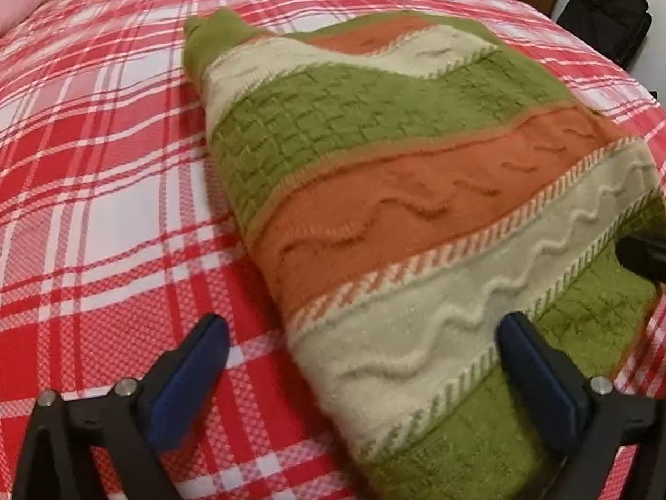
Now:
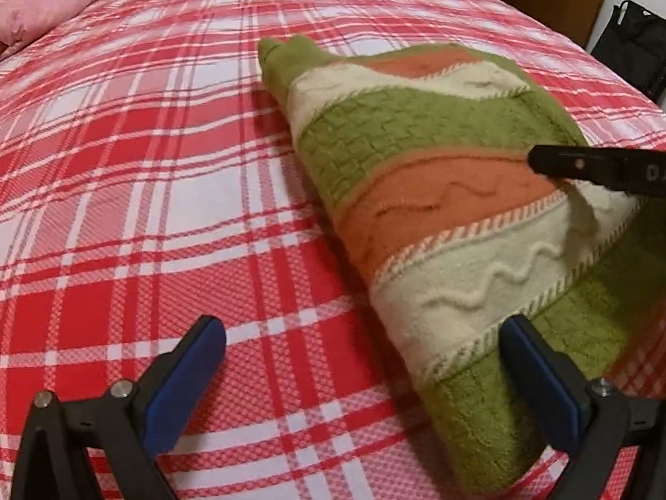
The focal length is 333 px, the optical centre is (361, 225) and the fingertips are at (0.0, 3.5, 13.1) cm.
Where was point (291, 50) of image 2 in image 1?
[211, 30]
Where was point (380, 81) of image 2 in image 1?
[306, 59]
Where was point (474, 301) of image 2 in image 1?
[413, 363]
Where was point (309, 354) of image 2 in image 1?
[238, 402]
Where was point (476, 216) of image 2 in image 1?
[416, 248]
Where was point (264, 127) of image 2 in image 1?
[189, 125]
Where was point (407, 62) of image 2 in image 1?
[352, 37]
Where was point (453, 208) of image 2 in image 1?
[384, 239]
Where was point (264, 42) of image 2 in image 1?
[187, 24]
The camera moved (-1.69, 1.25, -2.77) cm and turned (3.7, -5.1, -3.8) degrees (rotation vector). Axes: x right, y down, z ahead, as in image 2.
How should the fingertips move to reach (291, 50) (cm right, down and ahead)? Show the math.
Same point in image 1: (211, 30)
Lens distortion: too large to triangulate
Estimated depth ≈ 19.0 cm
Right of the camera ≈ -4.5 cm
Down from the camera ≈ -11.2 cm
Offset = (right, down, depth) − fingertips = (-4.5, -11.2, 19.0) − (0.0, 3.5, 13.1) = (-4.5, -14.7, 5.9) cm
Would the fingertips close on that exact spot? no
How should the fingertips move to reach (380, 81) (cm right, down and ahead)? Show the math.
Same point in image 1: (306, 59)
Lens distortion: too large to triangulate
Estimated depth ≈ 15.5 cm
Right of the camera ≈ 0.9 cm
Down from the camera ≈ -7.2 cm
Offset = (right, down, depth) − fingertips = (0.9, -7.2, 15.5) − (0.0, 3.5, 13.1) = (0.9, -10.7, 2.4) cm
Would the fingertips close on that exact spot? no
